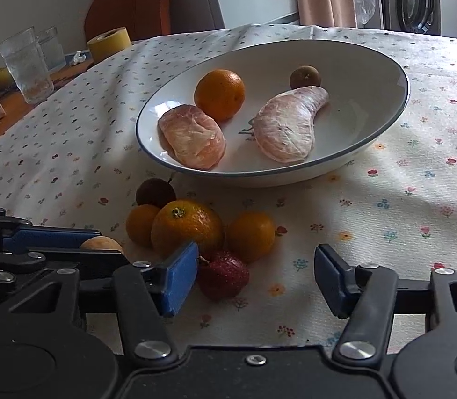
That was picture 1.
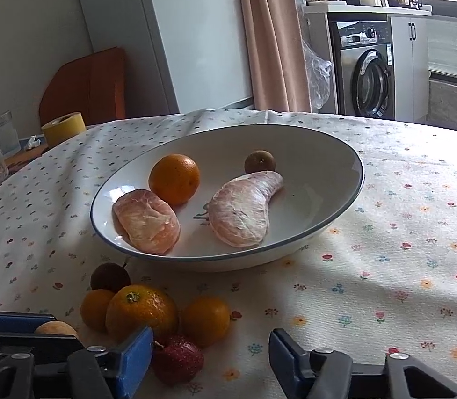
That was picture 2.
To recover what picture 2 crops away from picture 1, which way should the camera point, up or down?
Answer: down
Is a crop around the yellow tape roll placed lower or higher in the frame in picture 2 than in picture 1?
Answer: lower
